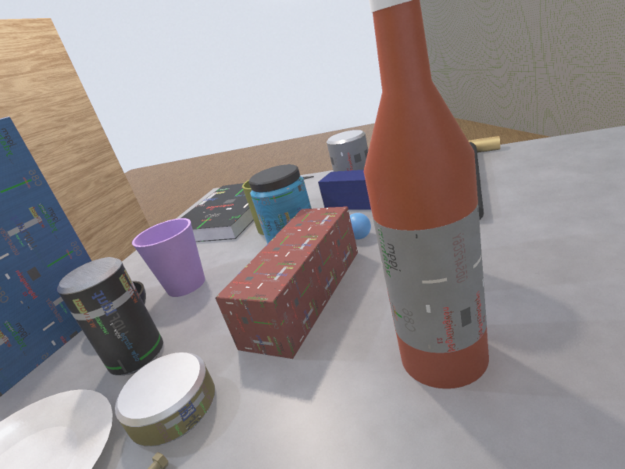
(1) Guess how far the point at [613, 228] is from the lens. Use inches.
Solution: It's about 18.3 inches away.
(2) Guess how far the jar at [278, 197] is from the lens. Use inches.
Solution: It's about 21.7 inches away.
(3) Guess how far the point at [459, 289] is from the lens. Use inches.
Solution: It's about 11.2 inches away.
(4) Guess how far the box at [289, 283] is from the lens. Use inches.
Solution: It's about 15.6 inches away.
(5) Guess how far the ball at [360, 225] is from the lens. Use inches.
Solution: It's about 22.5 inches away.
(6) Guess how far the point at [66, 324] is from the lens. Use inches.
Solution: It's about 21.3 inches away.
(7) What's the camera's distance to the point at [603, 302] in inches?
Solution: Around 14.5 inches.
